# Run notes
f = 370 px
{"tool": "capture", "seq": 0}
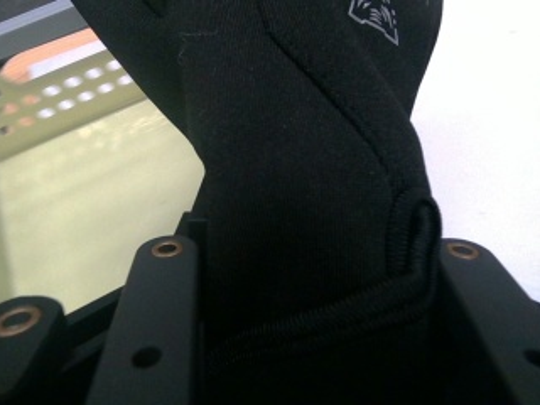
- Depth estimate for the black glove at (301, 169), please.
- Around 7.6 centimetres
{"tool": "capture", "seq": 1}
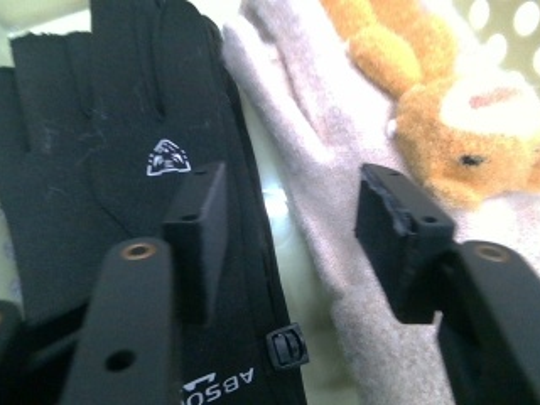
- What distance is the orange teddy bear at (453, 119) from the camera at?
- Around 9.9 centimetres
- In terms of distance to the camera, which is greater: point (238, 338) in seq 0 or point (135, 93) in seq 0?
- Point (135, 93) in seq 0
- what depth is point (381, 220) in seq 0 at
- Around 7.5 centimetres
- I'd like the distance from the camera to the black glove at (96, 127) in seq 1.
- Around 13.0 centimetres
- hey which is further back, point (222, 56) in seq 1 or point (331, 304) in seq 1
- Point (222, 56) in seq 1
